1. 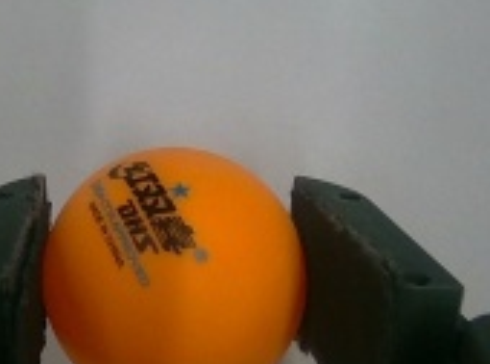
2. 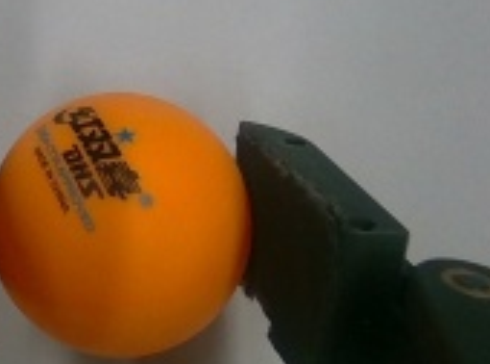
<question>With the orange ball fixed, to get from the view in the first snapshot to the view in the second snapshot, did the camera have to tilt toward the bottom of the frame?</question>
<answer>yes</answer>
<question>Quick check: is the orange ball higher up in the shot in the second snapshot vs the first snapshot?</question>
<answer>yes</answer>
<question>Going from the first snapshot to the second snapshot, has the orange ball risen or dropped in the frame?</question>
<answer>risen</answer>
